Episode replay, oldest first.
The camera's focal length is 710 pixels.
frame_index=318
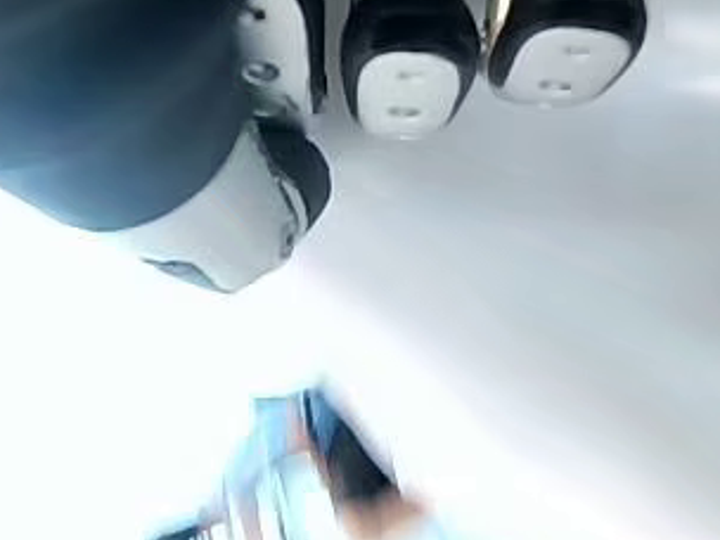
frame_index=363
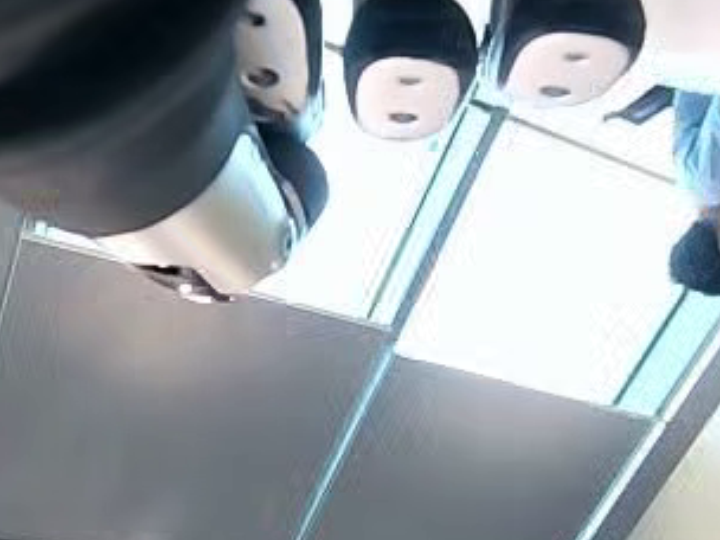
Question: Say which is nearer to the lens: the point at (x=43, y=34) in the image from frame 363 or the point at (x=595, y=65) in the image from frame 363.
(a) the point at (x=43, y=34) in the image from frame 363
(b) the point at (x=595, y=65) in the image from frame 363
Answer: a

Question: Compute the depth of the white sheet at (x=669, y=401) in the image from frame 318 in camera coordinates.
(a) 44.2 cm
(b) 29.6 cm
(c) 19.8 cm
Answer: c

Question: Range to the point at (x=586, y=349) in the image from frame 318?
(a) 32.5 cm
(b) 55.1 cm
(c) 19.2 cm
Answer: c

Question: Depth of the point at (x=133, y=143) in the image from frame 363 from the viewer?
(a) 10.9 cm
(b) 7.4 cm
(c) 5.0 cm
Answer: b

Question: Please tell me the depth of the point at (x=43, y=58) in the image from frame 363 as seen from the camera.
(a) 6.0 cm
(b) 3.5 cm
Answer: a

